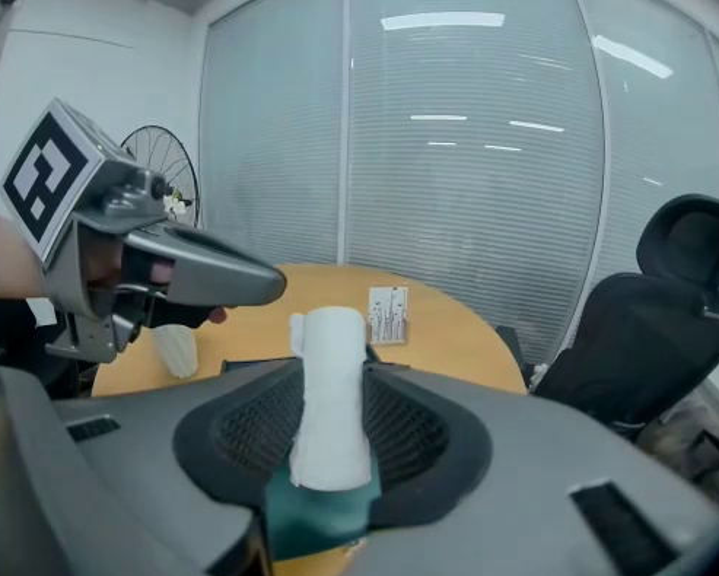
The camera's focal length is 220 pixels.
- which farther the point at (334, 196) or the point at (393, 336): The point at (334, 196).
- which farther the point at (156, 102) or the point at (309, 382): The point at (156, 102).
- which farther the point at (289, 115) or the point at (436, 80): The point at (289, 115).
